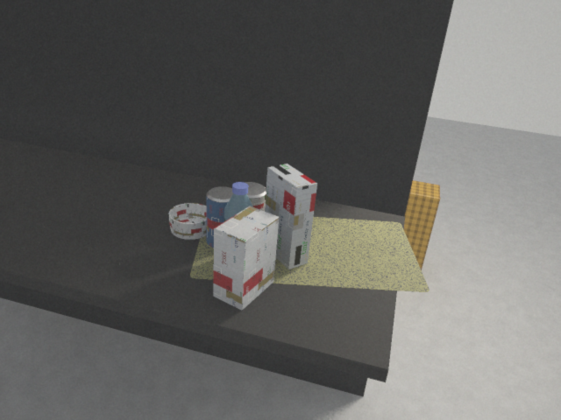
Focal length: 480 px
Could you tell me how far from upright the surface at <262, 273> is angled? 0 degrees
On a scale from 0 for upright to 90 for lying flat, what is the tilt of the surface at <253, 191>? 89 degrees
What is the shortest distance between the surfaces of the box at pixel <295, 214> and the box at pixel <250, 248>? 5.3 cm
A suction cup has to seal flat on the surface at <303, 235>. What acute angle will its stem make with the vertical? 90 degrees
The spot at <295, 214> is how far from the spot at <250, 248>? 14.6 cm
